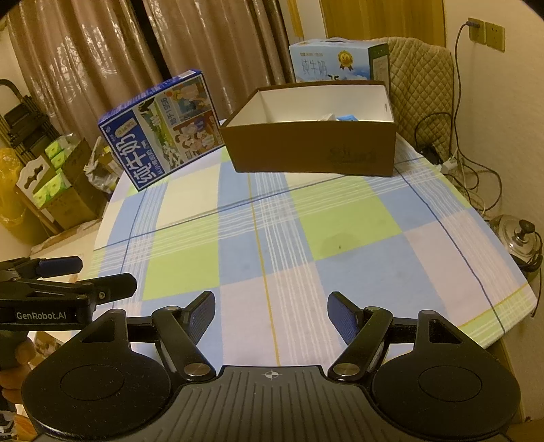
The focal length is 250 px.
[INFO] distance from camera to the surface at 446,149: 86.4 centimetres.
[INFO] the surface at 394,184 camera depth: 43.7 centimetres.
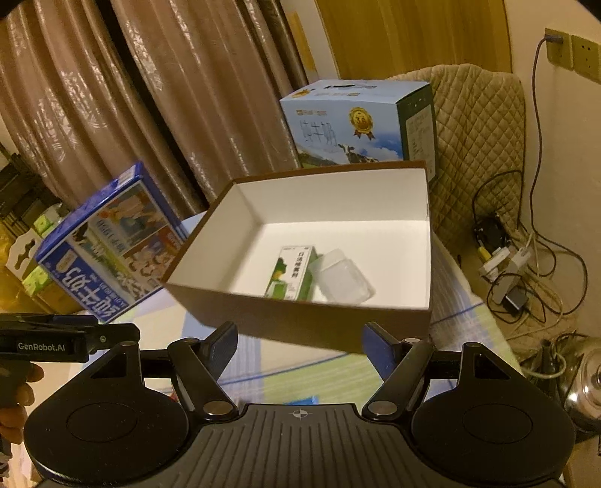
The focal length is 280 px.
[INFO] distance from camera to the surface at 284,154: 147.7 centimetres.
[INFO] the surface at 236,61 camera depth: 112.2 centimetres.
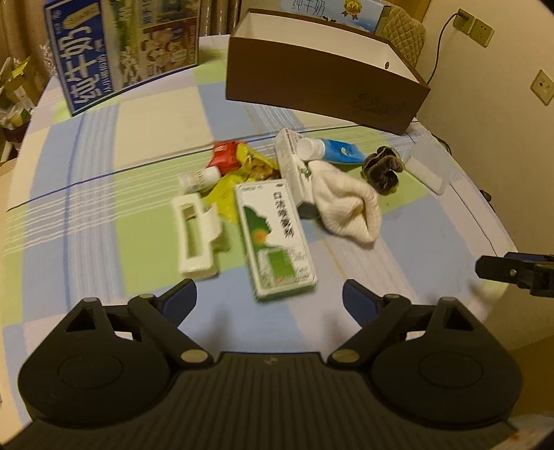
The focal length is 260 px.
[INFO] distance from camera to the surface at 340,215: 26.4 centimetres.
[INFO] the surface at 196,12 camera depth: 35.1 centimetres.
